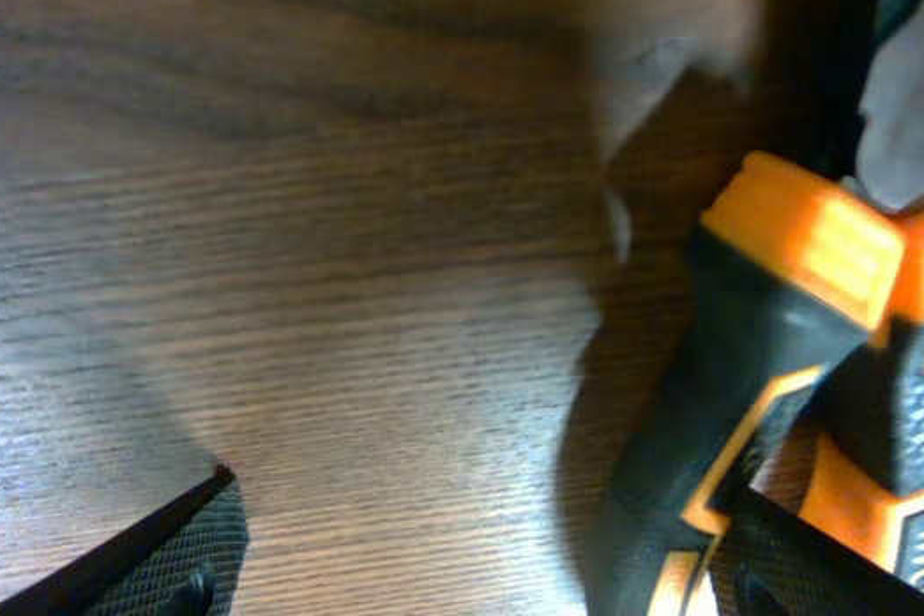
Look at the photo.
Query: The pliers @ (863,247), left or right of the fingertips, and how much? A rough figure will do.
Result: Maybe 4 centimeters right.
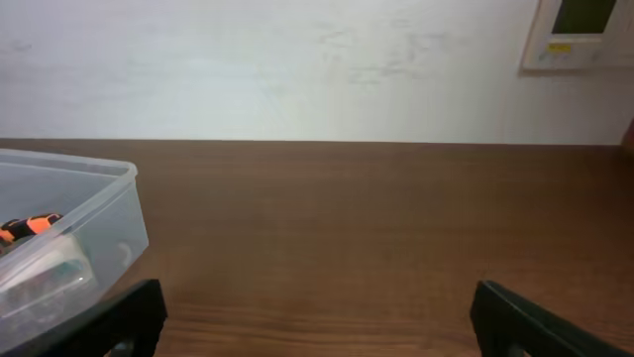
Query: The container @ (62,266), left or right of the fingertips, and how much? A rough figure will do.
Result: Maybe 20 centimeters left.
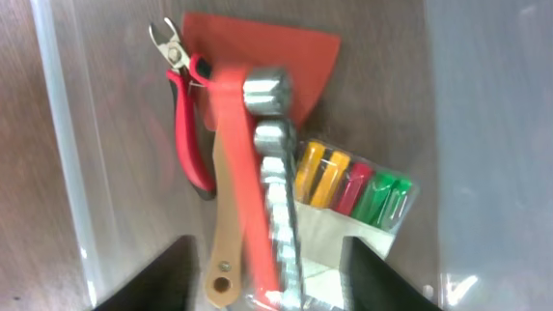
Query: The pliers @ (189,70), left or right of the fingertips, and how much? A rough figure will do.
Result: Maybe 5 centimeters left.
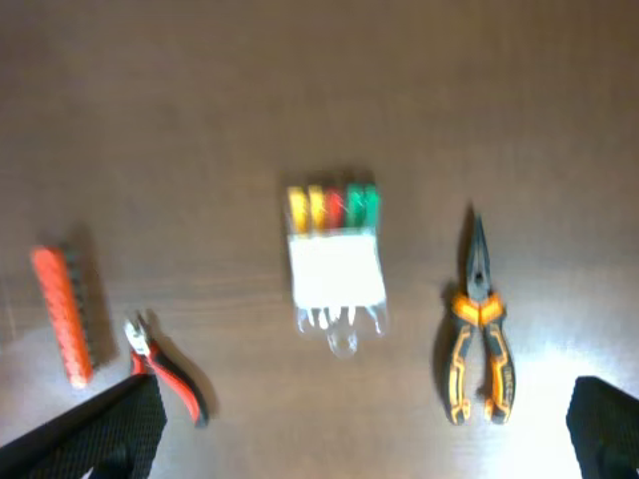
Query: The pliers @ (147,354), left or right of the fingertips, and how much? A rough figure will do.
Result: Maybe 18 centimeters left.
